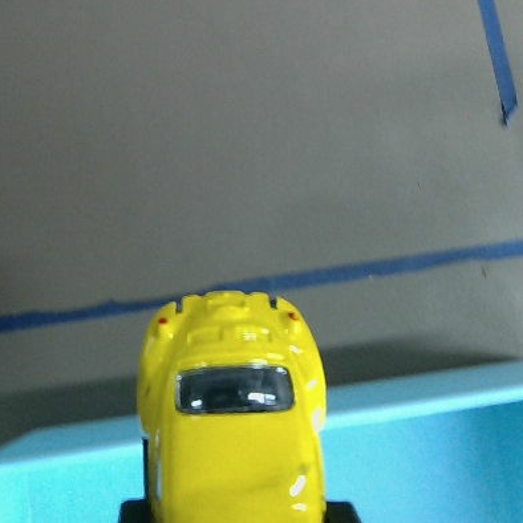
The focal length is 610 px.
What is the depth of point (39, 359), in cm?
35.3
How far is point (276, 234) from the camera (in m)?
0.364
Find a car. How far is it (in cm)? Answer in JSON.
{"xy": [230, 371], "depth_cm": 13.4}
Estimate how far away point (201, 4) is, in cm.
38.4
